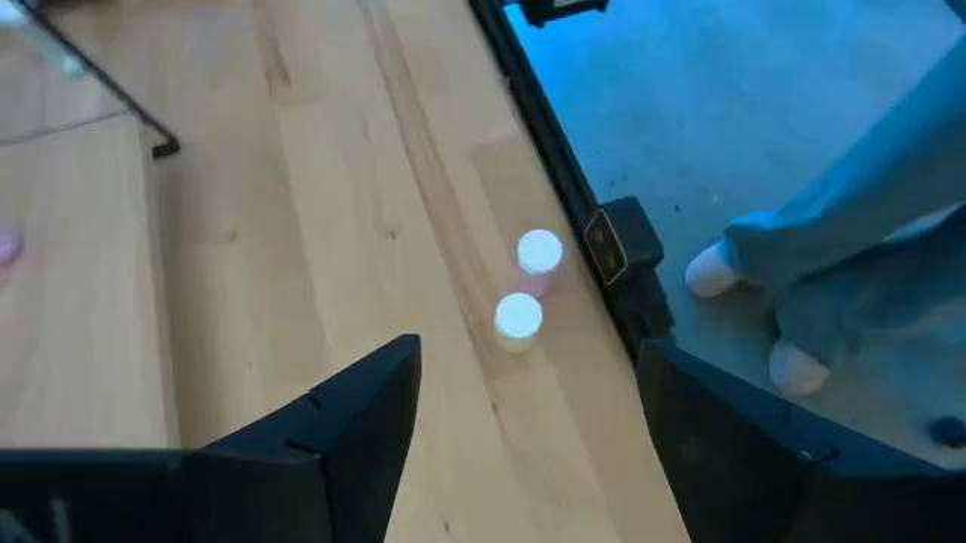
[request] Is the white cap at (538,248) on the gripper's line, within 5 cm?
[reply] Yes
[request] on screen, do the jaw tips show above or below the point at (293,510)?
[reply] The jaw tips appear above the point at (293,510) in the picture.
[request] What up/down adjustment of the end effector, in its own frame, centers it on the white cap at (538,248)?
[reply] It's 1.2 in down in the gripper's frame.
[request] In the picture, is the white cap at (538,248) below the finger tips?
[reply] No.
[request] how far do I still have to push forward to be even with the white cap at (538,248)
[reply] About 7.3 in, forward only.
